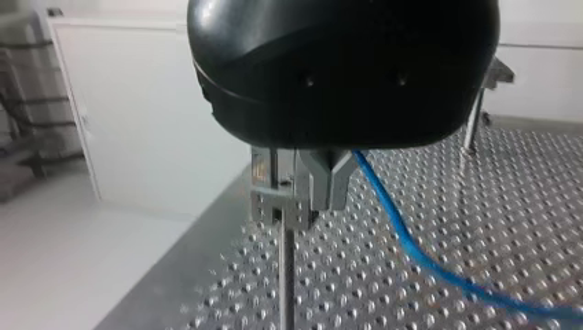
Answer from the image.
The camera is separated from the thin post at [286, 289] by 0.2 m.
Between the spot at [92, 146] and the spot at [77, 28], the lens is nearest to the spot at [77, 28].
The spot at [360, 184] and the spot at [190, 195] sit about 1.2 m from each other.
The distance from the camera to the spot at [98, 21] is 1.3 m.
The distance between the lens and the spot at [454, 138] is 0.6 m.
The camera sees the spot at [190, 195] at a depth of 1.5 m.
